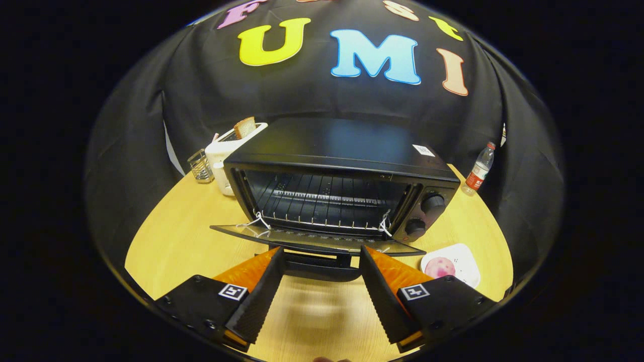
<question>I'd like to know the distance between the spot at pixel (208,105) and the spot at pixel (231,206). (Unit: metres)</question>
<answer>Roughly 0.551 metres.</answer>
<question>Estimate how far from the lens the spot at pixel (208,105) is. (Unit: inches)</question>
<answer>Roughly 18.7 inches.</answer>
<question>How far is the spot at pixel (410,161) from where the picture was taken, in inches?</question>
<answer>Roughly 7.3 inches.</answer>
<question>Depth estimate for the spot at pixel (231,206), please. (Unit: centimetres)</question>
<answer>Roughly 35.3 centimetres.</answer>
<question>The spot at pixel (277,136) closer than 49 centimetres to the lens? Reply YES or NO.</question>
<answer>YES.</answer>
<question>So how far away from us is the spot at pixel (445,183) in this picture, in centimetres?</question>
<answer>Roughly 16.3 centimetres.</answer>
